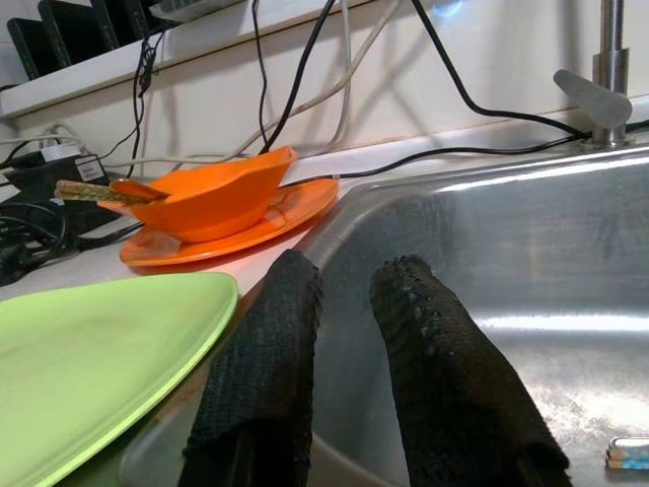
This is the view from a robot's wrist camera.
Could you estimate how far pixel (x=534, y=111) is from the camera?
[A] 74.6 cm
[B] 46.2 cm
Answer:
[B] 46.2 cm
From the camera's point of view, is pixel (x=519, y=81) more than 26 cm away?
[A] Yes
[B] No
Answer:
[A] Yes
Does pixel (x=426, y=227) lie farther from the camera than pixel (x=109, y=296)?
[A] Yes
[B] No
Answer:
[A] Yes
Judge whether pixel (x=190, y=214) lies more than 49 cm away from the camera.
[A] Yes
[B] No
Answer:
[B] No
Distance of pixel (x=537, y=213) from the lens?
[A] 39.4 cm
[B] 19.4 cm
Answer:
[A] 39.4 cm
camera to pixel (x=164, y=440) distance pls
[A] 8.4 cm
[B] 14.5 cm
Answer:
[B] 14.5 cm
